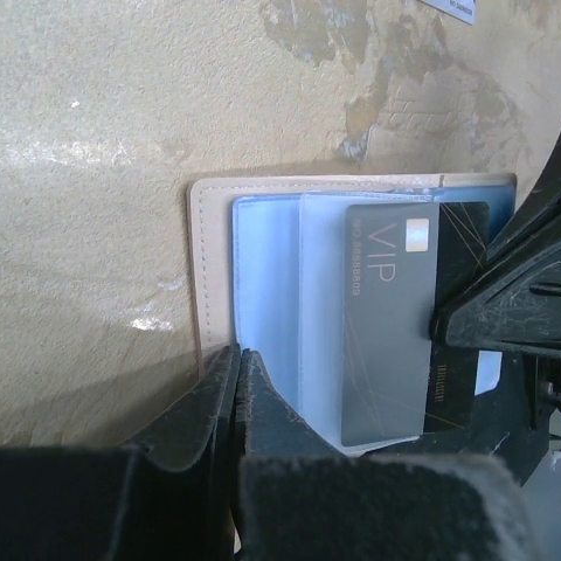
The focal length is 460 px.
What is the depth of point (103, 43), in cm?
11.6
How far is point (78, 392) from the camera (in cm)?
12.0
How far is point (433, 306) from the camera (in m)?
0.157
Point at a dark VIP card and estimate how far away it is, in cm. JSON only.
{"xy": [411, 254], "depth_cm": 15.2}
